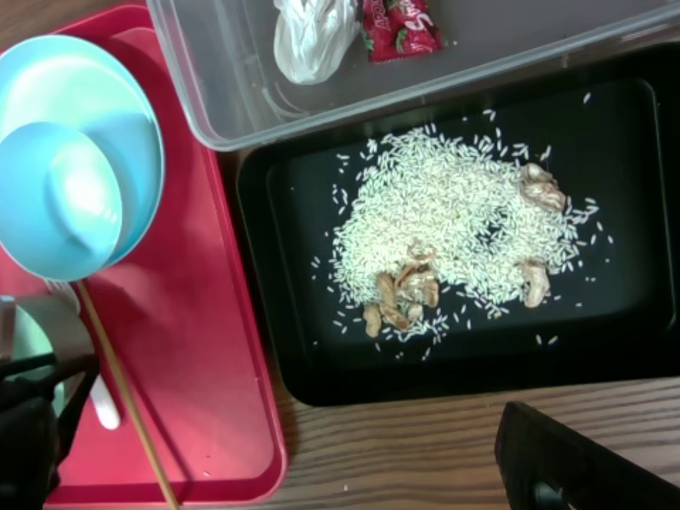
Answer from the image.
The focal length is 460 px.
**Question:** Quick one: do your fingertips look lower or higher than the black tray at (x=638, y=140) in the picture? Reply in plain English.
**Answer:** In the picture, the fingertips appear lower than the black tray at (x=638, y=140).

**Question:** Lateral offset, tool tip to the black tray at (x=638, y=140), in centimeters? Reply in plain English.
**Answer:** About 22.0cm to the right, I think.

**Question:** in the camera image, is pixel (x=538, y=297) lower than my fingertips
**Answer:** No.

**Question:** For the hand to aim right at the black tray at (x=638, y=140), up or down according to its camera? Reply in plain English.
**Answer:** Up, toward the black tray at (x=638, y=140).

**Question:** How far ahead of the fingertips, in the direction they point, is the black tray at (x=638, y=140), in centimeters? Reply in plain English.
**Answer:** Approximately 21.2cm.

